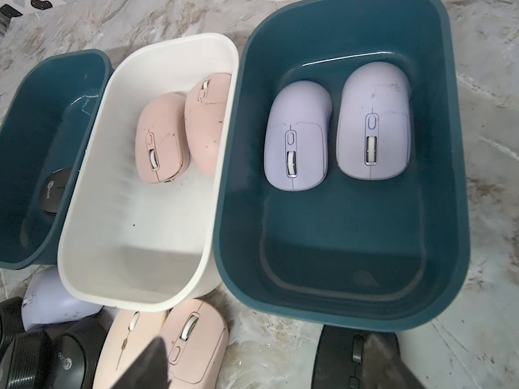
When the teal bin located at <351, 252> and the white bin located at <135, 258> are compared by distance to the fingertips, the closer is the teal bin.
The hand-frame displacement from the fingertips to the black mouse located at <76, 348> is 0.178 metres left, 0.163 metres down and 0.120 metres forward.
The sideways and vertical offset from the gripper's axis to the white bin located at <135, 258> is 0.142 metres left and 0.121 metres down.
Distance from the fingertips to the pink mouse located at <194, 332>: 0.173 metres.
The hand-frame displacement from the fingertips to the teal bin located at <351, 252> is 0.068 metres right, 0.067 metres down and 0.133 metres forward.
